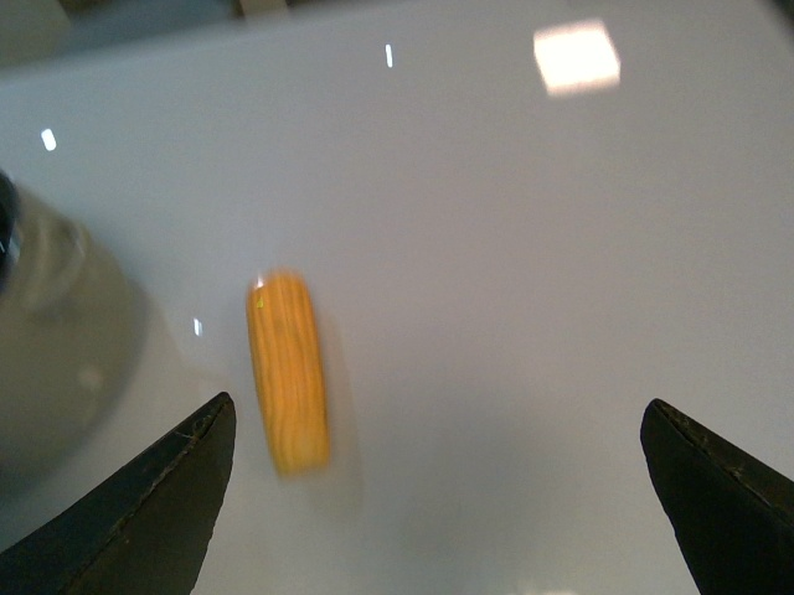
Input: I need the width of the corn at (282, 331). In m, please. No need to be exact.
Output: 0.05 m
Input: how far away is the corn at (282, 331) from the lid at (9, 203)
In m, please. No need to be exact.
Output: 0.20 m
